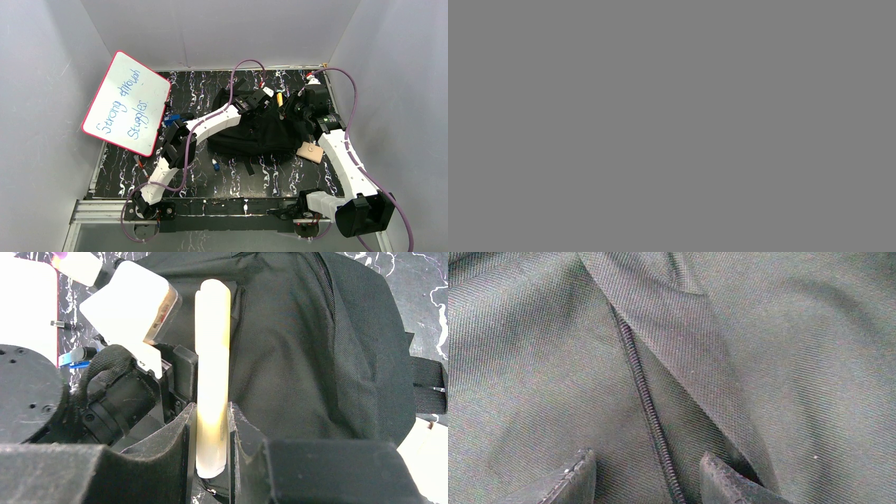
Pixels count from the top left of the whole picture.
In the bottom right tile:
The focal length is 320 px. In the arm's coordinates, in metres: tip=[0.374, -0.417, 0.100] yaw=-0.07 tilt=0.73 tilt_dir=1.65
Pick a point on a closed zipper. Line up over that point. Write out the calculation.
Closed zipper: at (650, 416)
Where the gripper would land: (647, 454)
Error right in the image ≈ 0.001 m
Error up in the image ≈ 0.018 m
Image right, in the arm's axes = (cos(yaw), sin(yaw)) = (cos(-0.07), sin(-0.07)) = (0.998, -0.070)
Image up, in the arm's axes = (-sin(yaw), cos(yaw)) = (0.070, 0.998)
Move = error right × image right + error up × image up = 0.001 × (0.998, -0.070) + 0.018 × (0.070, 0.998) = (0.002, 0.018) m
Target = tip + move = (0.374, -0.417) + (0.002, 0.018) = (0.376, -0.399) m
Distance to move = √(0.002² + 0.018²) = 0.018 m
Lined up to begin with (within 0.02 m)? 0.018 < 0.02, so yes
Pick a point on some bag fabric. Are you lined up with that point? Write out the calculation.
Bag fabric: at (492, 349)
Where the gripper would land: (647, 454)
Error right in the image ≈ -0.077 m
Error up in the image ≈ 0.049 m
Image right, in the arm's axes = (cos(yaw), sin(yaw)) = (cos(-0.07), sin(-0.07)) = (0.998, -0.070)
Image up, in the arm's axes = (-sin(yaw), cos(yaw)) = (0.070, 0.998)
Move = error right × image right + error up × image up = -0.077 × (0.998, -0.070) + 0.049 × (0.070, 0.998) = (-0.073, 0.054) m
Target = tip + move = (0.374, -0.417) + (-0.073, 0.054) = (0.301, -0.363) m
Distance to move = √((-0.073)² + 0.054²) = 0.091 m
Lined up (within 0.02 m)? 0.091 ≥ 0.02, so no
